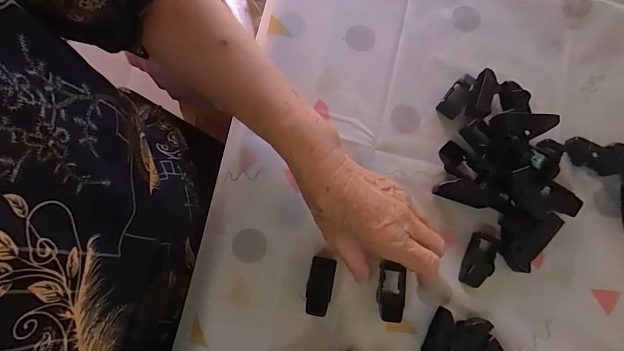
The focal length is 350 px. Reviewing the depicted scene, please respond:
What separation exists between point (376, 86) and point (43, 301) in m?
0.331

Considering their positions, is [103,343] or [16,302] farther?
[103,343]

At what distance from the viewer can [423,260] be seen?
27.7cm

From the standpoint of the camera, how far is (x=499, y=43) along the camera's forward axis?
1.254ft

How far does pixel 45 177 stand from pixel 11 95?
0.162ft

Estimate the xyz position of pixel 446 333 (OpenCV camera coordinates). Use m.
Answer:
(0.120, 0.140, 0.313)

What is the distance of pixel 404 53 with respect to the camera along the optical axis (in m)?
0.384

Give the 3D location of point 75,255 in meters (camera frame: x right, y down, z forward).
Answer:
(-0.156, 0.053, 0.233)

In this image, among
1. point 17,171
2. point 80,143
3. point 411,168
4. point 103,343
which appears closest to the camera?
point 17,171

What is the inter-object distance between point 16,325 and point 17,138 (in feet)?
0.362

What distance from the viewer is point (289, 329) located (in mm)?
335

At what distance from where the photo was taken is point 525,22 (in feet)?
1.280

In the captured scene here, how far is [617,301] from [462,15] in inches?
12.92

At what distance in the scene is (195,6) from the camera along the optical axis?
273mm

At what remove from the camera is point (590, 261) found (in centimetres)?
34.1

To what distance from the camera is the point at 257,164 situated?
0.353 meters

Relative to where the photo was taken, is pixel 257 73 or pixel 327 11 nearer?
pixel 257 73

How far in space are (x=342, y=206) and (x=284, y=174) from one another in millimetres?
93

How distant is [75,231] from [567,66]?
19.03 inches

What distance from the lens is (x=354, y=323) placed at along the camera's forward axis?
32.9cm

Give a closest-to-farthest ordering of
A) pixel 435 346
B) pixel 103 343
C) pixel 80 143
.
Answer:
pixel 80 143 → pixel 103 343 → pixel 435 346

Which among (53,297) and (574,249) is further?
(574,249)

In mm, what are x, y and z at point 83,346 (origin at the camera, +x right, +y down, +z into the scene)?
(-169, 126, 260)
